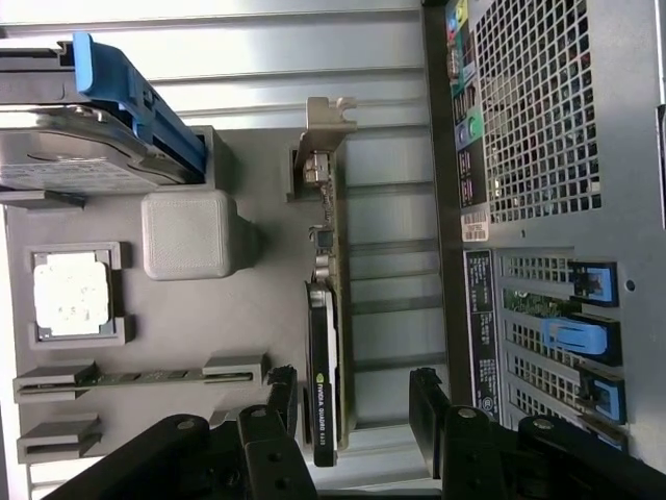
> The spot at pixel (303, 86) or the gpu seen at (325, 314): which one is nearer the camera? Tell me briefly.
The gpu seen at (325, 314).
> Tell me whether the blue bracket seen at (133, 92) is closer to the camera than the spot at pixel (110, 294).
Yes.
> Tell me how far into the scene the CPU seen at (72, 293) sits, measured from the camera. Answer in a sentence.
It's 25.0 centimeters away.
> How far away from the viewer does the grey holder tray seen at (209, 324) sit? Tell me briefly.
Around 27.2 centimeters.
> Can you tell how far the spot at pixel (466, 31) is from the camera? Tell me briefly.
Approximately 23.9 centimeters.
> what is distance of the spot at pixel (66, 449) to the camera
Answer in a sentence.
I'd estimate 24.3 centimeters.
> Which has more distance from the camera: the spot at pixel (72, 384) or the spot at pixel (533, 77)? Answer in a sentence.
I think the spot at pixel (72, 384).
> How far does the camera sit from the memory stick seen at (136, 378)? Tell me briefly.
Roughly 25.2 centimeters from the viewpoint.
